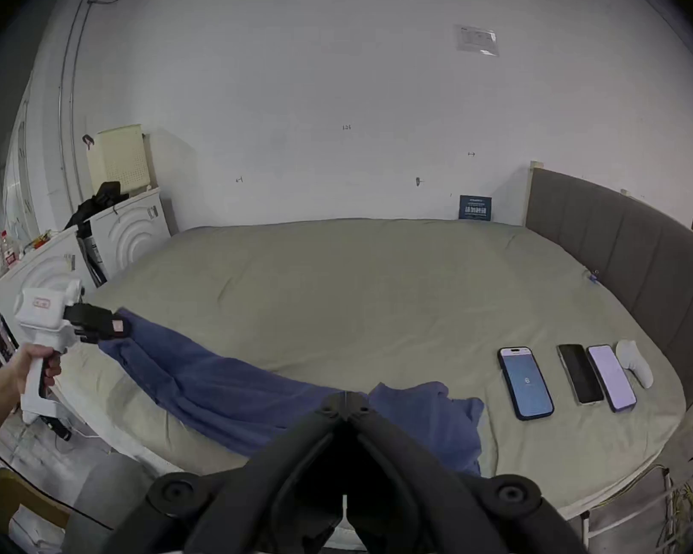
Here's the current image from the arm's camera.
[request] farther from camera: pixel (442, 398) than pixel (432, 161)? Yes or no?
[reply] No
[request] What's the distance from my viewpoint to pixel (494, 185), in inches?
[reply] 40.9 in
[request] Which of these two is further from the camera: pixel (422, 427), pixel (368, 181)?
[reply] Pixel (368, 181)
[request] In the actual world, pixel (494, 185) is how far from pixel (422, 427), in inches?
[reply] 48.4 in
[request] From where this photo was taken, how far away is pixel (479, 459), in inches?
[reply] 8.9 in
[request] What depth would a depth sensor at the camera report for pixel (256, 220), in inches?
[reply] 53.0 in
